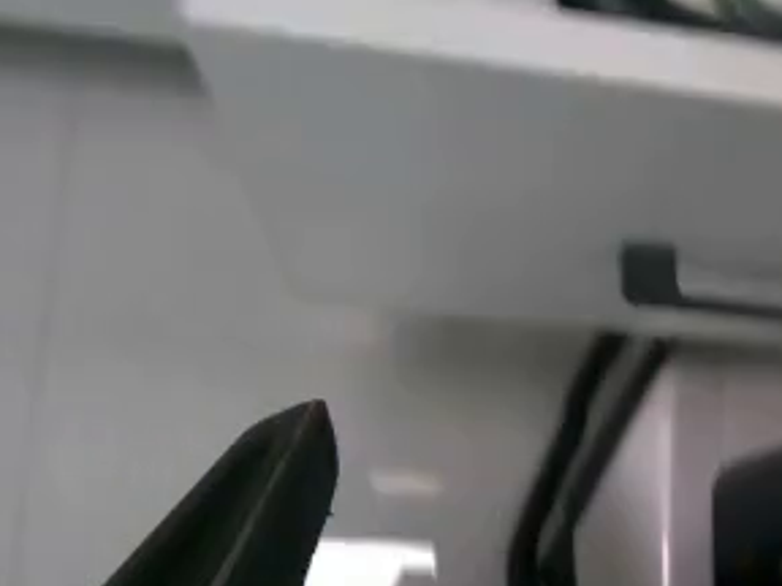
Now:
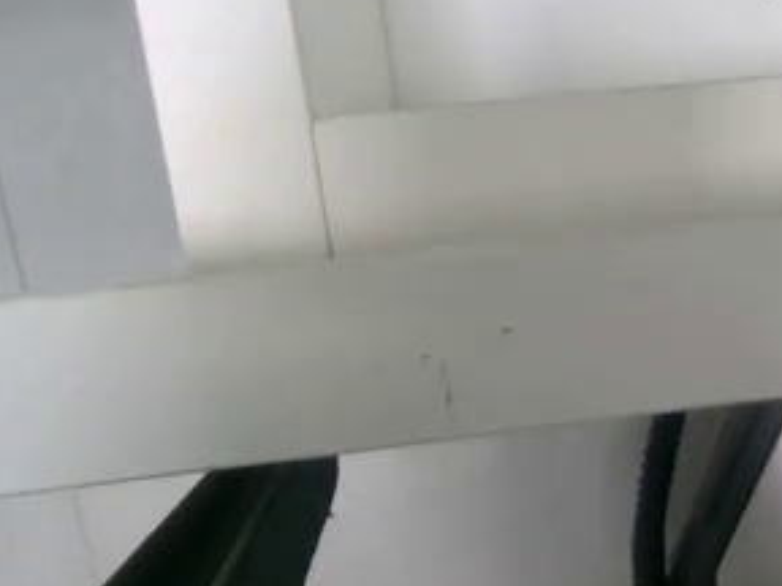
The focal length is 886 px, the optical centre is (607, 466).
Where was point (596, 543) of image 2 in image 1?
[478, 583]
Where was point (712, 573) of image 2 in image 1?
[574, 530]
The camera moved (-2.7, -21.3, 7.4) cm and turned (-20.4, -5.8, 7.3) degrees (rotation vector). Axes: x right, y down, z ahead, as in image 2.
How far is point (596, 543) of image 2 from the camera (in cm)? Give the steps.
In image 1: (478, 583)
Lens distortion: small
Without the rotation = (478, 583) rotated by (20.4, 5.8, -7.3) degrees = (564, 274)
Shift in y = 274 − 543 = -269 px
Pixels from centre = 274 − 466 = -192 px
Depth = (focal length × move down − pixels from centre × move ahead) / shift = (886 × (-21.3) − (-192) × 7.4) / (-269) = (-18871.8 − (-1420.8)) / (-269) = -17451 / (-269) = 64.9 cm
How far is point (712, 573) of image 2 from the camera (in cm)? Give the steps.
In image 1: (574, 530)
Lens distortion: small
Without the rotation = (574, 530) rotated by (20.4, 5.8, -7.3) degrees = (653, 206)
Shift in y = 206 − 573 = -367 px
Pixels from centre = 206 − 466 = -260 px
Depth = (focal length × move down − pixels from centre × move ahead) / shift = (886 × (-21.3) − (-260) × 7.4) / (-367) = (-18871.8 − (-1924)) / (-367) = -16947.8 / (-367) = 46.2 cm
